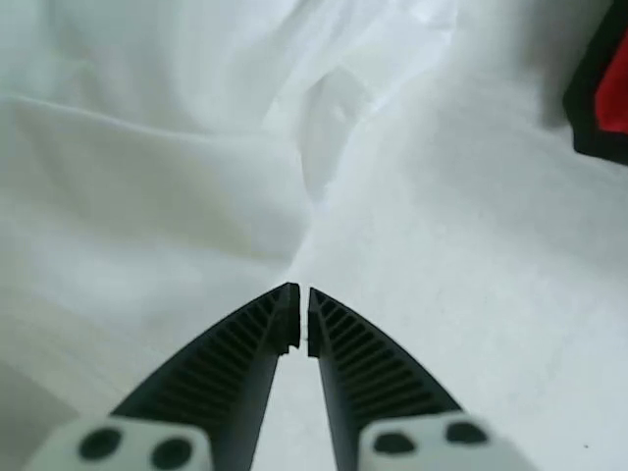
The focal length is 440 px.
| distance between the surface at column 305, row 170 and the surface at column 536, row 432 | 5.1 inches. |
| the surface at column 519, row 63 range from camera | 5.4 inches. |
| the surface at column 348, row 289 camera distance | 6.0 inches. |
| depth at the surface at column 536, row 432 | 6.6 inches. |
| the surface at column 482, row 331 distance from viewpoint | 6.2 inches. |
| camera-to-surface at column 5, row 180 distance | 5.6 inches. |
